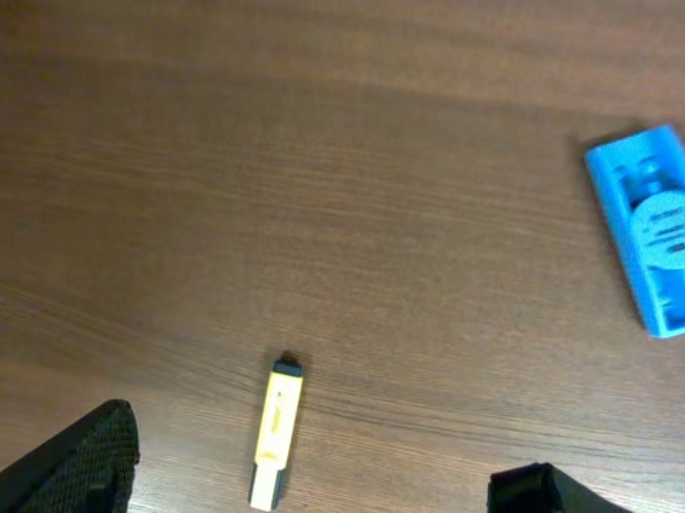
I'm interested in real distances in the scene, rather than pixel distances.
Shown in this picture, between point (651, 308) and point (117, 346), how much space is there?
0.415m

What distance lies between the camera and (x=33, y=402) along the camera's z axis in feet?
1.280

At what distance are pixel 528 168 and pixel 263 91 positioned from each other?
0.221m

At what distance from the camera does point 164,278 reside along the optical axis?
0.385 metres

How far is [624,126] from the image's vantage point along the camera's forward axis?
363mm

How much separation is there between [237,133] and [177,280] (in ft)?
0.439

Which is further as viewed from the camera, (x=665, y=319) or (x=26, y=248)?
(x=26, y=248)

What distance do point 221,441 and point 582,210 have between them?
33.9cm

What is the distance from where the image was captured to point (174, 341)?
38.3cm

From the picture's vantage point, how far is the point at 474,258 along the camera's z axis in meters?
0.368

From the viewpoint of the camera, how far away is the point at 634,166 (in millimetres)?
351

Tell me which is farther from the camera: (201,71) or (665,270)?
(201,71)

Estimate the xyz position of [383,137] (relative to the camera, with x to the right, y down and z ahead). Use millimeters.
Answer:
(32, -95, 375)

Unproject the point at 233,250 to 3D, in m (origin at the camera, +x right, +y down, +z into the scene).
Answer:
(-0.091, -0.005, 0.381)

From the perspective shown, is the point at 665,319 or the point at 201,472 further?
the point at 201,472

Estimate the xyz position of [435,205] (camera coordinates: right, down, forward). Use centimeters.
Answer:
(7.3, -4.0, 37.1)

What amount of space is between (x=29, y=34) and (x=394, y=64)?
1.085 feet

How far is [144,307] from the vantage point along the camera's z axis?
38.5 centimetres

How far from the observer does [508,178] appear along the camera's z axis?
0.368m

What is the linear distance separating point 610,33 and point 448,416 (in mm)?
318

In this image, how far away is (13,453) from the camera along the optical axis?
1.281 feet
